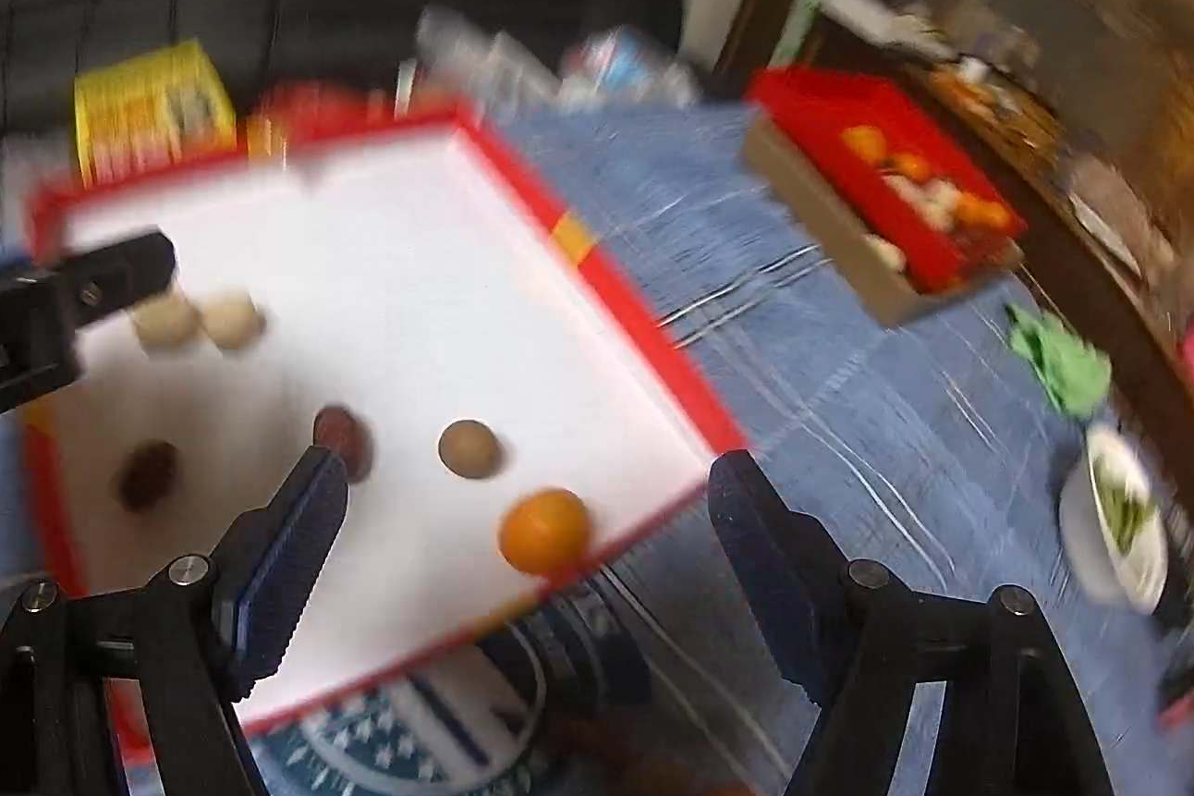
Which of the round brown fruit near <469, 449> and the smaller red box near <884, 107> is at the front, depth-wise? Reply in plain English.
Comparing the round brown fruit near <469, 449> with the smaller red box near <884, 107>, the nearer to the camera is the round brown fruit.
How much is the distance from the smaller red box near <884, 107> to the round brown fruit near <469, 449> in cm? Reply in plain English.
Measured in 3D, the distance from the smaller red box near <884, 107> to the round brown fruit near <469, 449> is 59.4 centimeters.
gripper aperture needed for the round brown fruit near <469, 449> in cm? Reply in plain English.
The round brown fruit near <469, 449> is approximately 2.4 centimeters in width.
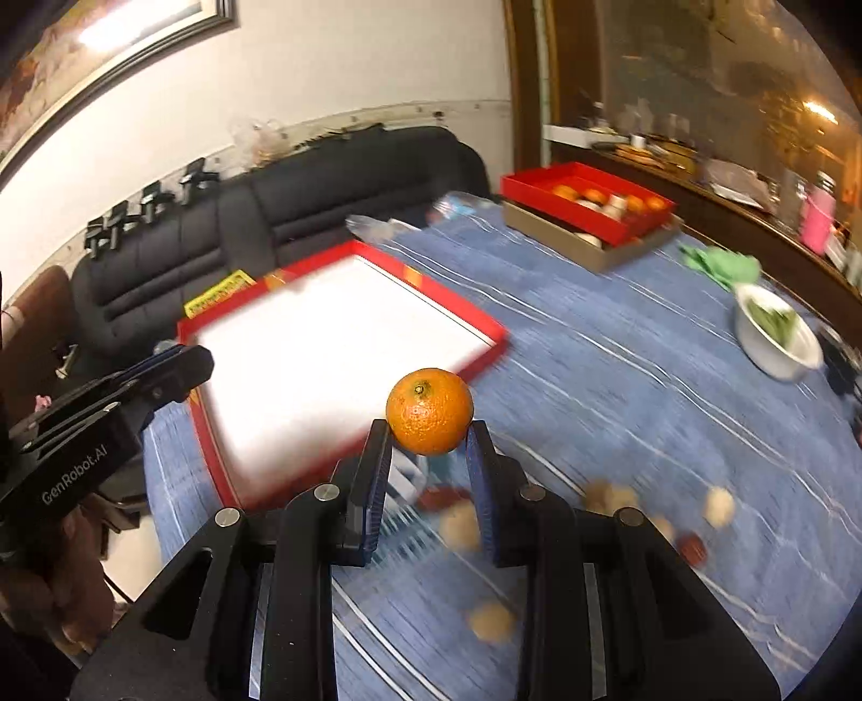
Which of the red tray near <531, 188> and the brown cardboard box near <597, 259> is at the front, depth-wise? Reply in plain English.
Comparing the red tray near <531, 188> with the brown cardboard box near <597, 259>, the nearer to the camera is the brown cardboard box.
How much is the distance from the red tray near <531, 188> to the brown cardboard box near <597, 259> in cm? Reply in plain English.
Measured in 3D, the distance from the red tray near <531, 188> to the brown cardboard box near <597, 259> is 16.1 centimeters.
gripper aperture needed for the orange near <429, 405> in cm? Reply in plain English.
The orange near <429, 405> is approximately 3.0 centimeters in width.
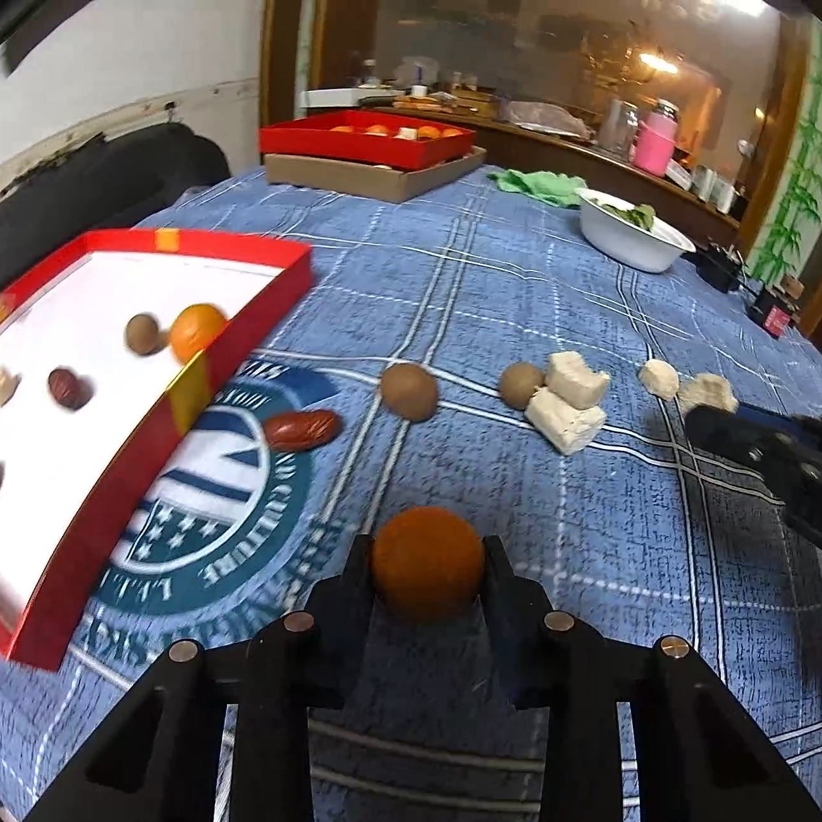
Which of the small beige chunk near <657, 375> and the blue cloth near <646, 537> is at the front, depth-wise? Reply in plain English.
Comparing the small beige chunk near <657, 375> with the blue cloth near <646, 537>, the nearer to the camera is the blue cloth.
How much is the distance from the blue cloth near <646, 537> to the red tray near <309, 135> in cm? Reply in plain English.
Measured in 3D, the distance from the blue cloth near <646, 537> to the red tray near <309, 135> is 51.6 centimeters.
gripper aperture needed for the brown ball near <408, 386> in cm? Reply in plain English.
The brown ball near <408, 386> is approximately 2.3 centimeters in width.
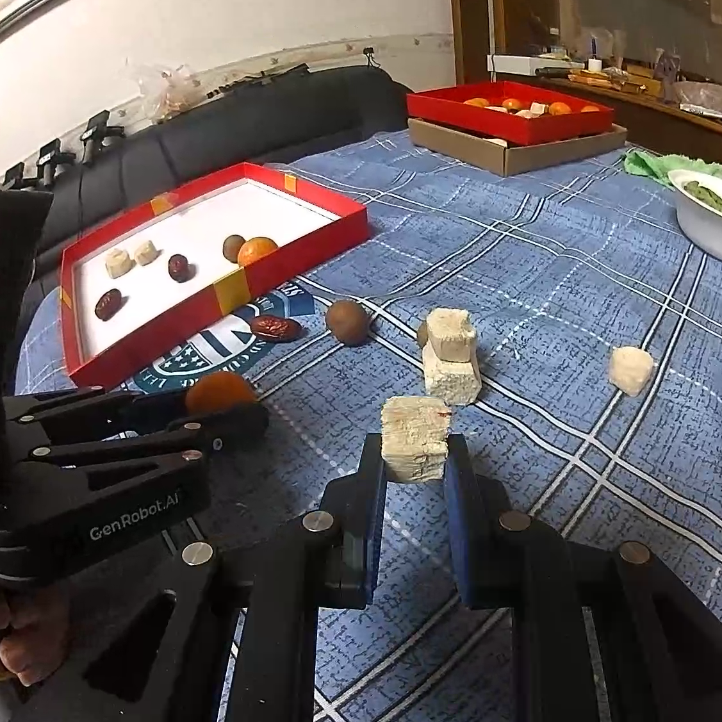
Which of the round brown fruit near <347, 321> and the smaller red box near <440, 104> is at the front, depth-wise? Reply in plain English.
Comparing the round brown fruit near <347, 321> with the smaller red box near <440, 104>, the nearer to the camera is the round brown fruit.
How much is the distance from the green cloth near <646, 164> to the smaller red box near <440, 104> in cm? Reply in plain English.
Measured in 3D, the distance from the green cloth near <646, 164> to the smaller red box near <440, 104> is 30.0 centimeters.
